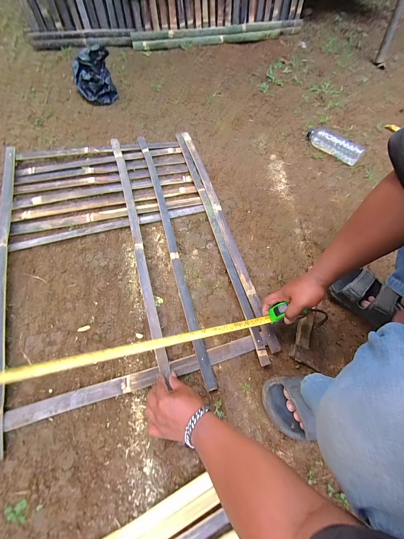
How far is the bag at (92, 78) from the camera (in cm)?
90.1
